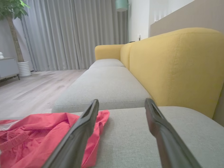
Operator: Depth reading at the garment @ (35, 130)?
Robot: about 0.9ft
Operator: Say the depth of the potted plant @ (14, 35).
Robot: about 9.3ft
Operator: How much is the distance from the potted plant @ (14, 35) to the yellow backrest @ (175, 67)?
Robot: about 11.8ft
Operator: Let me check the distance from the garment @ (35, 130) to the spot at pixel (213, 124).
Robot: about 1.7ft
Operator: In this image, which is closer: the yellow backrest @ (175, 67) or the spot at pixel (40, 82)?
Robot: the yellow backrest @ (175, 67)
